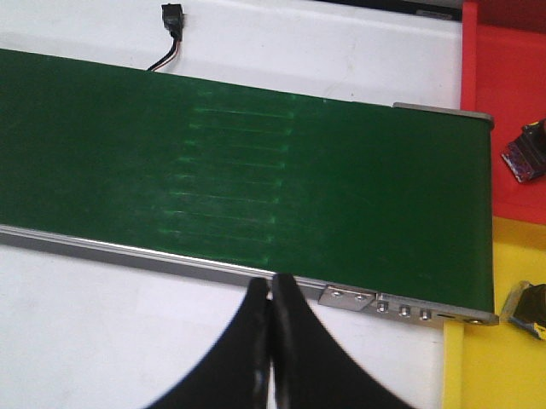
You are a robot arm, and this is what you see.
- farther item, the surface at (32, 69) vs the surface at (461, 366): the surface at (32, 69)
- the surface at (140, 338) range from camera: 13.2 inches
- the surface at (466, 32) depth: 16.5 inches
- distance the surface at (306, 278) to the surface at (32, 69): 11.0 inches
- the surface at (121, 379) range from camera: 12.7 inches
- the surface at (306, 278) vs the surface at (498, 65) nearer: the surface at (306, 278)
- 3D distance between the surface at (140, 338) and the surface at (466, 32): 16.2 inches
- direct distance the surface at (121, 379)–the surface at (461, 366): 9.9 inches
